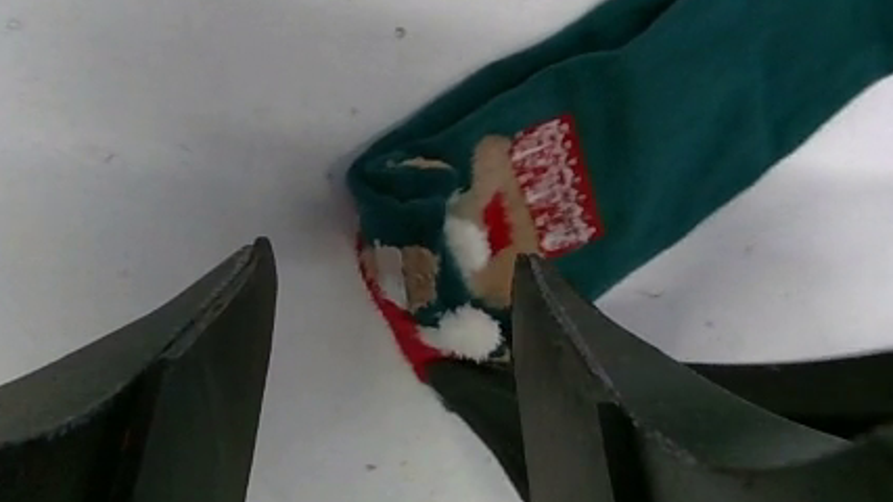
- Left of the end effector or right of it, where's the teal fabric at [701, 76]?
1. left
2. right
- 2
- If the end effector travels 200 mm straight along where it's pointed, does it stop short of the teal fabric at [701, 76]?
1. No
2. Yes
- 1
